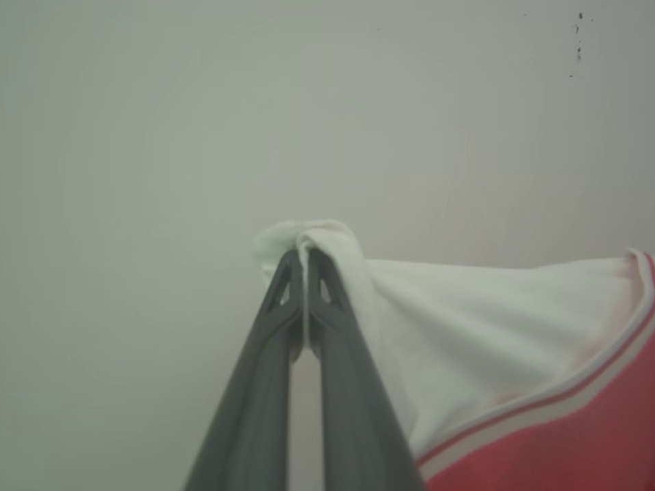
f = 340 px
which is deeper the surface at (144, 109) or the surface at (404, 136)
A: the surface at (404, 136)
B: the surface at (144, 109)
A
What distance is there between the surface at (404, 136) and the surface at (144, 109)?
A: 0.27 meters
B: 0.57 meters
A
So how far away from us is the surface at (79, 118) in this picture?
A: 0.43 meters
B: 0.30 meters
B
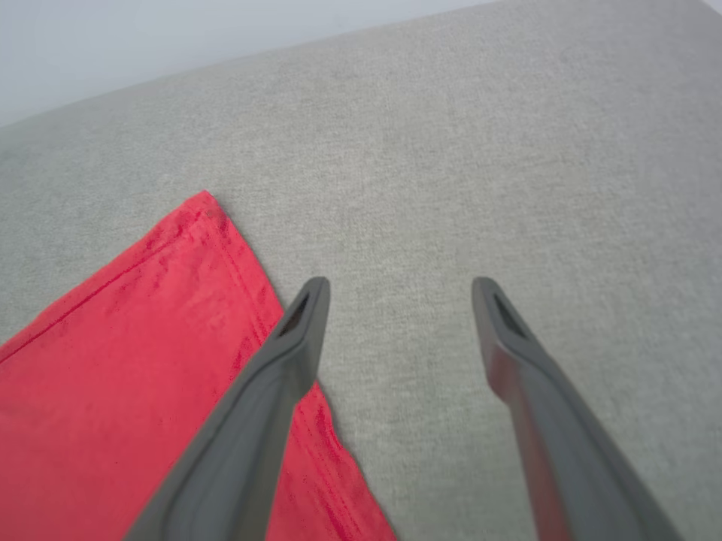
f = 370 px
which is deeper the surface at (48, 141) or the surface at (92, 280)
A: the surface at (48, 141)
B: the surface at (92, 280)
A
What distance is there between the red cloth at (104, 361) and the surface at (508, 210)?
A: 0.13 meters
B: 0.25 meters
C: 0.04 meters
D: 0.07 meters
B
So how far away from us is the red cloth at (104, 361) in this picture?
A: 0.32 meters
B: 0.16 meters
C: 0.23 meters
C
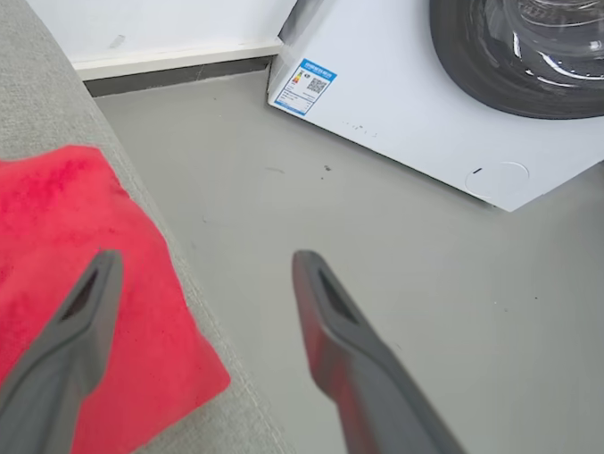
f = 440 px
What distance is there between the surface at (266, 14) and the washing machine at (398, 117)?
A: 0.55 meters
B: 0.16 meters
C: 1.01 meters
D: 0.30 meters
D
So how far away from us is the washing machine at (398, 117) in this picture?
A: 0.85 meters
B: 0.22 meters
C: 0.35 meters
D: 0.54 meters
A
